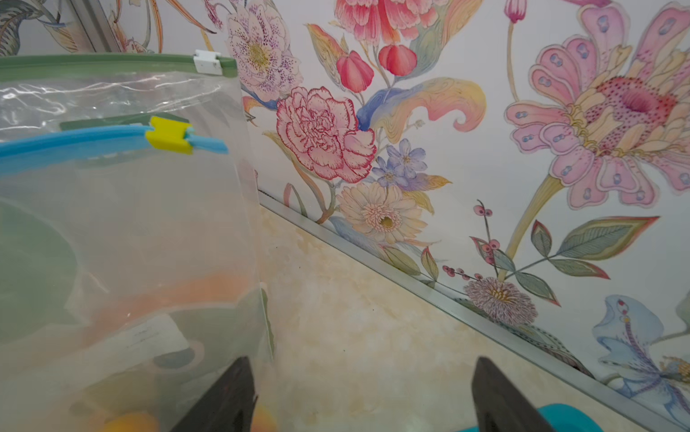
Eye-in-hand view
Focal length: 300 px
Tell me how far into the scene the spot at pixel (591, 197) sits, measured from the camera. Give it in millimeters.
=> That's 262 millimeters.
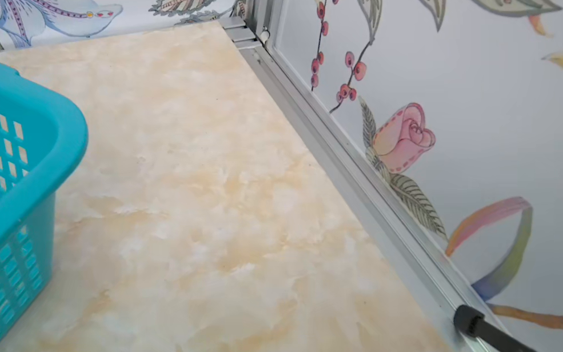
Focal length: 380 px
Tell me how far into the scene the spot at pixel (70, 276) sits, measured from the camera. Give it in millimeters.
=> That's 218 millimeters.
